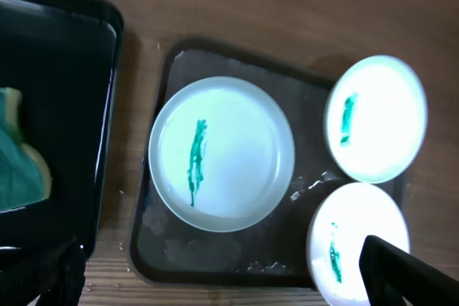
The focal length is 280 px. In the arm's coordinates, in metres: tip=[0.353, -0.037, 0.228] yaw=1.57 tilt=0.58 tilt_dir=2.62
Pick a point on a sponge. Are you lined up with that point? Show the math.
Sponge: at (5, 168)
Spot straight below the gripper: (157, 190)
Offset right in the picture ≈ -0.140 m
Offset up in the picture ≈ 0.023 m
Picture right, in the arm's axes = (cos(yaw), sin(yaw)) = (cos(1.57), sin(1.57)) = (0.001, 1.000)
Picture up, in the arm's axes = (-sin(yaw), cos(yaw)) = (-1.000, 0.001)
Move = offset right × picture right + offset up × picture up = -0.140 × (0.001, 1.000) + 0.023 × (-1.000, 0.001) = (-0.023, -0.140) m
Goal = tip + move = (0.353, -0.037) + (-0.023, -0.140) = (0.330, -0.177) m
Distance to move = √((-0.023)² + (-0.140)²) = 0.142 m
Lined up (within 0.02 m)? 0.142 ≥ 0.02, so no
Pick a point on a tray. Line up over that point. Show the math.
Tray: at (181, 255)
Spot straight below the gripper: (157, 190)
Offset right in the picture ≈ 0.031 m
Offset up in the picture ≈ -0.081 m
Picture right, in the arm's axes = (cos(yaw), sin(yaw)) = (cos(1.57), sin(1.57)) = (0.001, 1.000)
Picture up, in the arm's axes = (-sin(yaw), cos(yaw)) = (-1.000, 0.001)
Move = offset right × picture right + offset up × picture up = 0.031 × (0.001, 1.000) + (-0.081) × (-1.000, 0.001) = (0.081, 0.031) m
Goal = tip + move = (0.353, -0.037) + (0.081, 0.031) = (0.434, -0.006) m
Distance to move = √(0.081² + 0.031²) = 0.087 m
Lined up already (within 0.02 m)? 0.087 ≥ 0.02, so no
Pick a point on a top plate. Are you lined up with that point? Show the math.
Top plate: at (223, 141)
Spot straight below the gripper: (157, 190)
Offset right in the picture ≈ 0.082 m
Offset up in the picture ≈ 0.057 m
Picture right, in the arm's axes = (cos(yaw), sin(yaw)) = (cos(1.57), sin(1.57)) = (0.001, 1.000)
Picture up, in the arm's axes = (-sin(yaw), cos(yaw)) = (-1.000, 0.001)
Move = offset right × picture right + offset up × picture up = 0.082 × (0.001, 1.000) + 0.057 × (-1.000, 0.001) = (-0.057, 0.082) m
Goal = tip + move = (0.353, -0.037) + (-0.057, 0.082) = (0.296, 0.045) m
Distance to move = √((-0.057)² + 0.082²) = 0.100 m
Lined up (within 0.02 m)? 0.100 ≥ 0.02, so no
